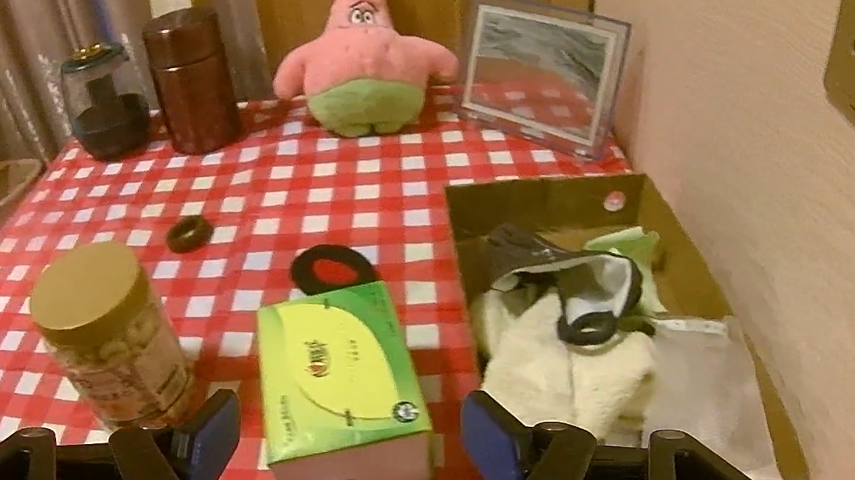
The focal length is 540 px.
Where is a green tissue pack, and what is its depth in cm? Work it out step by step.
Pixel: (345, 370)
Endpoints: (263, 414), (416, 378)
Apparent size = sqrt((416 - 263)^2 + (414 - 378)^2) = 157 px
Physical size: about 9.6 cm
Distance from the camera = focal length * physical size / apparent size = 540 * 9.6 / 157 = 33.0 cm
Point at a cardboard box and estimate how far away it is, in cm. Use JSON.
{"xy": [538, 199], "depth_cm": 50.0}
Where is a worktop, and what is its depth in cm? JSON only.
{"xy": [387, 177], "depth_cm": 63.6}
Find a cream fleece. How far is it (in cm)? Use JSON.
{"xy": [561, 365], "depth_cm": 32.9}
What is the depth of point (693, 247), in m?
0.399
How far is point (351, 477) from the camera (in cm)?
31.9
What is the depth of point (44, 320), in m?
0.332
